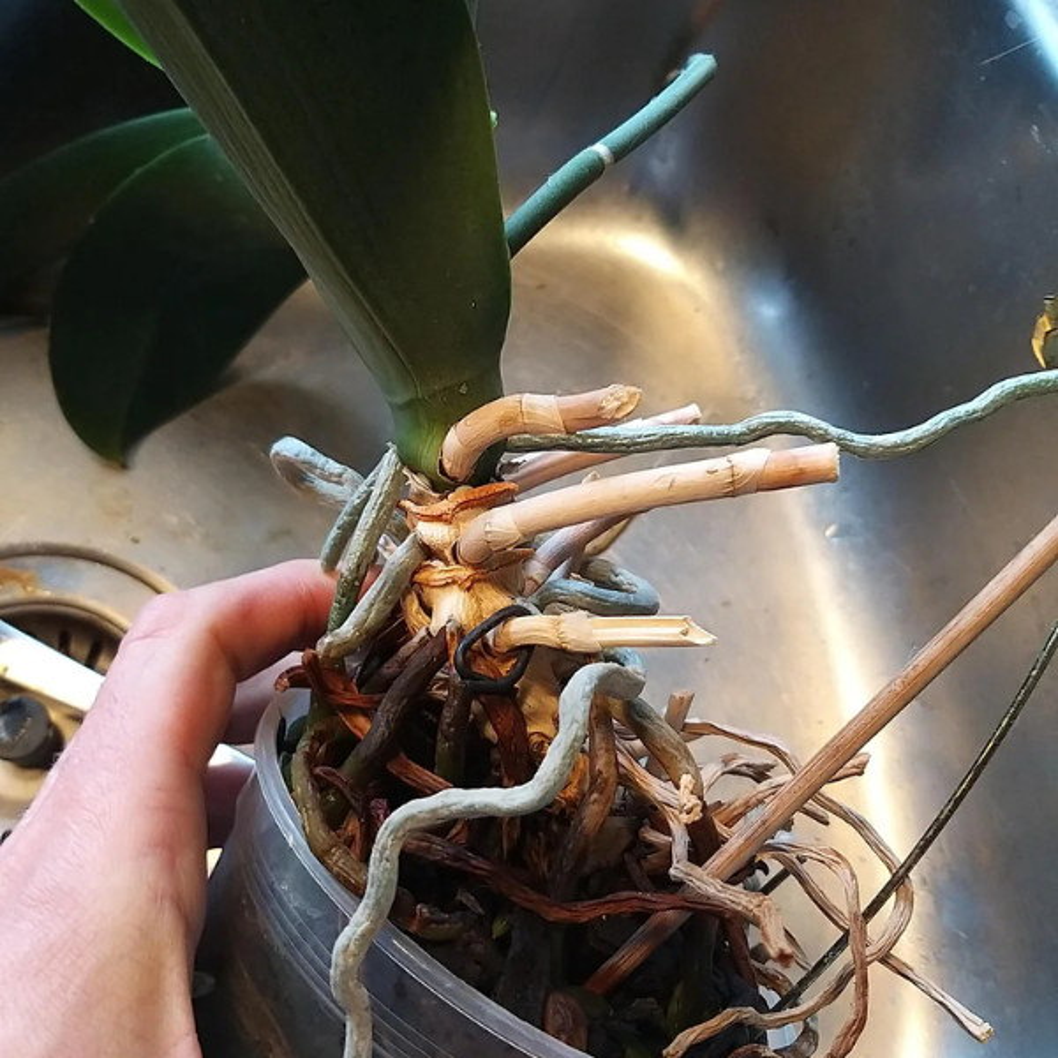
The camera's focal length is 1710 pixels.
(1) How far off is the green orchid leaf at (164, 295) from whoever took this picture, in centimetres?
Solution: ~44.6 cm
